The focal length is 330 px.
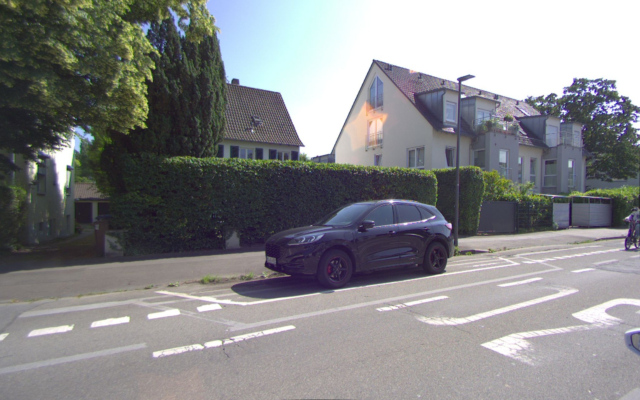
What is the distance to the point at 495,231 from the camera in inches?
654

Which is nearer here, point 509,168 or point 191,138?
point 191,138

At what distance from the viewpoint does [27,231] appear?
12.4 meters

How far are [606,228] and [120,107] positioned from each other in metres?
24.6

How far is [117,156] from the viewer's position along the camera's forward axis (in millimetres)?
9011

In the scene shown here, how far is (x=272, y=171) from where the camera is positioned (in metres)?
10.8

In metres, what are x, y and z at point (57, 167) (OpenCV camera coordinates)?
(-14.10, -1.79, 17.47)

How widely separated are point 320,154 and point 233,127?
94.4 ft

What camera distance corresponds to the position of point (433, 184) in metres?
14.2

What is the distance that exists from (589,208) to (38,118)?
29553mm

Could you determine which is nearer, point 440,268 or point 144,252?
point 440,268

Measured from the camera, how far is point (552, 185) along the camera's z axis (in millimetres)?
27567

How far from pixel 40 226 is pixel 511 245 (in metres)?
19.5

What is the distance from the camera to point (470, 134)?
23070 millimetres

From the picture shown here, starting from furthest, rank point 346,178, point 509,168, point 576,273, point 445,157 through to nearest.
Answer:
point 445,157 > point 509,168 > point 346,178 > point 576,273

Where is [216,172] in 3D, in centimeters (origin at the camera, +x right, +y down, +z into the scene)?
(-310, -85, 960)

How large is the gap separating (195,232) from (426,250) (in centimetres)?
650

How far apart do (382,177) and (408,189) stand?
4.83 ft

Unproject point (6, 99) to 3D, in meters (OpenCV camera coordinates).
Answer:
(-6.17, -1.92, 6.40)

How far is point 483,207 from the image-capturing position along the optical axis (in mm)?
16584

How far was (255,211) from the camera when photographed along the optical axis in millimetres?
10504

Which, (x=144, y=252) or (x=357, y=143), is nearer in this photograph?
(x=144, y=252)

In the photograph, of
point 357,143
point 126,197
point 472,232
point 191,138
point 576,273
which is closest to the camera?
point 576,273
